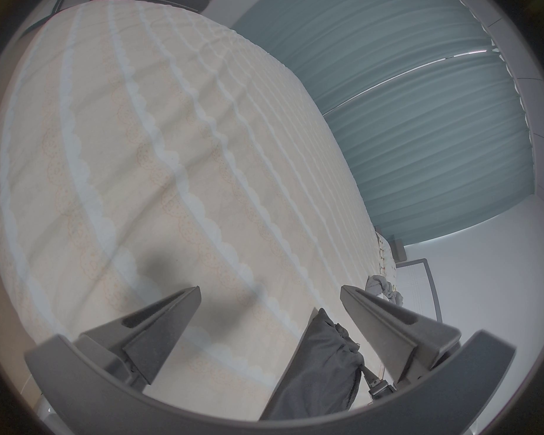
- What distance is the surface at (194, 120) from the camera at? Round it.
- 15 cm
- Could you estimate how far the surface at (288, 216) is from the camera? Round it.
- 24 cm
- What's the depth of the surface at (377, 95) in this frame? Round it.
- 95 cm
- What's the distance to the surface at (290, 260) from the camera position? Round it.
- 22 cm
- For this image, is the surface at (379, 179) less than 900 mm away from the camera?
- Nope
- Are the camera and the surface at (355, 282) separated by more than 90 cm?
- Nope
